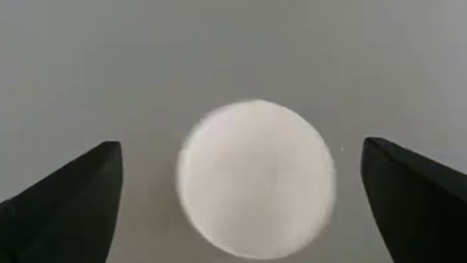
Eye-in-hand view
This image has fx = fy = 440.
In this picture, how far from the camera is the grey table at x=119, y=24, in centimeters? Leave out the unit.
19.4

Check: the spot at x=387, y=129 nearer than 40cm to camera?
yes

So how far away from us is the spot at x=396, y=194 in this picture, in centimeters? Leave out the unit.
9.4

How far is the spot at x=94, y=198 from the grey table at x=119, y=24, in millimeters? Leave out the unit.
128

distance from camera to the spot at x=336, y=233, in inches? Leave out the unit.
7.4

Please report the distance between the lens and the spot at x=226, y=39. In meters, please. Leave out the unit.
0.197

